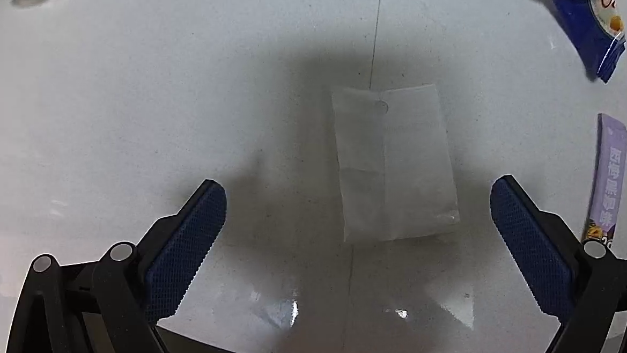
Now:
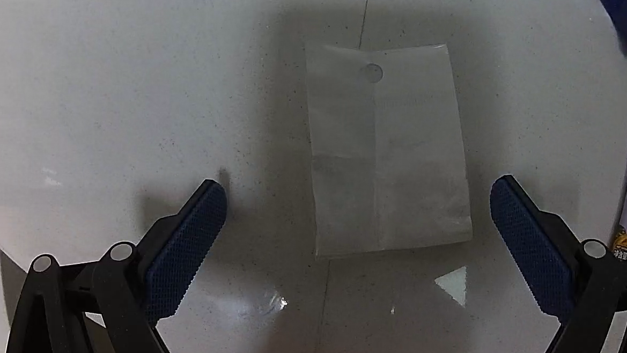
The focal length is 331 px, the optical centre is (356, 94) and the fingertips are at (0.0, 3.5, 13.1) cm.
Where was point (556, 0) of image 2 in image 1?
[527, 38]
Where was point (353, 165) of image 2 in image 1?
[369, 176]
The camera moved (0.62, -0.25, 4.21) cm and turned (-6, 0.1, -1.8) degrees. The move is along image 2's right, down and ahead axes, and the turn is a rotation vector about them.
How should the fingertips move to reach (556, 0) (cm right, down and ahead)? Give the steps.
Same point in image 1: (527, 38)
Lens distortion: too large to triangulate
Estimated depth ≈ 14.7 cm
Right of the camera ≈ 10.6 cm
Down from the camera ≈ -5.0 cm
Offset = (right, down, depth) - fingertips = (10.6, -5.0, 14.7) - (0.0, 3.5, 13.1) = (10.6, -8.5, 1.6) cm
Would closing now pinch that exact spot? no
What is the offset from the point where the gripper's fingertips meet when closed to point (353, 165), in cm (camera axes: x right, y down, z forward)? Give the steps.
Same point in image 1: (369, 176)
Lens distortion: small
With the camera's turn undone = (369, 176) rotated by (6, -0.1, 1.8) degrees = (366, 140)
Parallax in y = 140 - 165 = -25 px
Pixels from centre = 140 - 94 = 46 px
Depth = (focal length · move down - pixels from centre · move ahead) / parallax = (331 · (-0.25) - 46 · 4.21) / (-25) = (-82.75 - 193.66) / (-25) = -276.41 / (-25) = 11.1 cm
Right of the camera = (x - centre x) · depth / focal length = (353 - 356) · 11.1 / 331 = -0.1 cm
Down from the camera = (y - centre y) · depth / focal length = (165 - 94) · 11.1 / 331 = 2.4 cm
Offset = (right, down, depth) - fingertips = (-0.1, 2.4, 11.1) - (0.0, 3.5, 13.1) = (-0.1, -1.1, -2.0) cm
Would closing now pinch that exact spot? maybe
